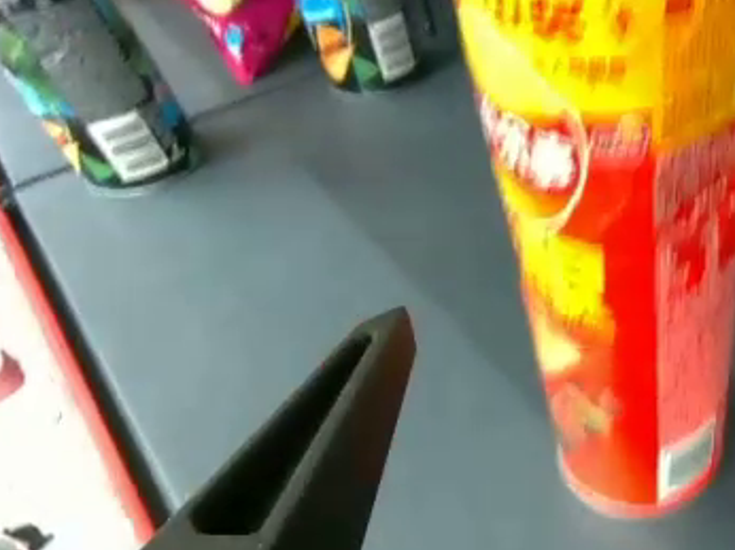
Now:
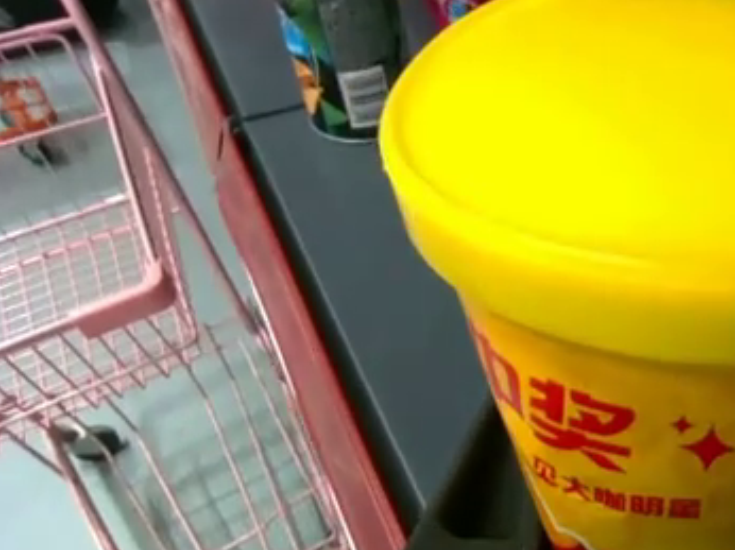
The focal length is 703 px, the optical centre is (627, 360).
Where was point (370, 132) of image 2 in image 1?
[150, 179]
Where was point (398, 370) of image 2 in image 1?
[174, 414]
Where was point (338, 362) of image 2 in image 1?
[117, 417]
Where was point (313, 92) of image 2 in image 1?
[71, 148]
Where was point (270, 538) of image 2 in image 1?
out of view
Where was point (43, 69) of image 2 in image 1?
out of view
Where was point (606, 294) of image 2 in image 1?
out of view
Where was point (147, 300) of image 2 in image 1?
out of view
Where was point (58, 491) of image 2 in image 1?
out of view
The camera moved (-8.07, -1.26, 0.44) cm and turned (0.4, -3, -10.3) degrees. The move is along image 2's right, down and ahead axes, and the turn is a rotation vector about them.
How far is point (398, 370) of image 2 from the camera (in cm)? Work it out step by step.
In image 1: (174, 414)
Lens distortion: small
Without the rotation = (174, 414) rotated by (-0.4, 3, 10.3) degrees = (222, 341)
Disparity in x = 222 - 398 = -176 px
Pixels from centre = 222 - 627 = -405 px
Depth = (focal length · move right - pixels from centre · move ahead) / disparity = (703 · (-8.07) - (-405) · 0.44) / (-176) = (-5673.21 - (-178.2)) / (-176) = -5495.01 / (-176) = 31.2 cm
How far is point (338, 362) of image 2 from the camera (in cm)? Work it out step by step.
In image 1: (117, 417)
Lens distortion: small
Without the rotation = (117, 417) rotated by (-0.4, 3, 10.3) degrees = (169, 334)
Disparity in x = 169 - 338 = -169 px
Pixels from centre = 169 - 627 = -458 px
Depth = (focal length · move right - pixels from centre · move ahead) / disparity = (703 · (-8.07) - (-458) · 0.44) / (-169) = (-5673.21 - (-201.52)) / (-169) = -5471.69 / (-169) = 32.4 cm
